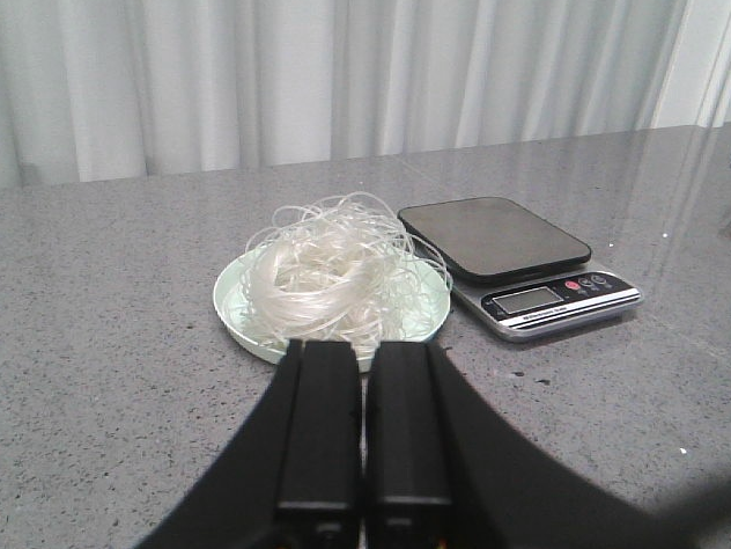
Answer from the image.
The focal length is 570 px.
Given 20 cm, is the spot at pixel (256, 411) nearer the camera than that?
yep
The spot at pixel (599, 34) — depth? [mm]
The depth is 926 mm.
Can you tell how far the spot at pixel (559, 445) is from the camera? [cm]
I'd say 34 cm.
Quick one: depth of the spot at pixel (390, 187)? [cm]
It's roughly 72 cm from the lens.
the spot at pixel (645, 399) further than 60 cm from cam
nope
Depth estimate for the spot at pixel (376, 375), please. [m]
That's 0.10 m.
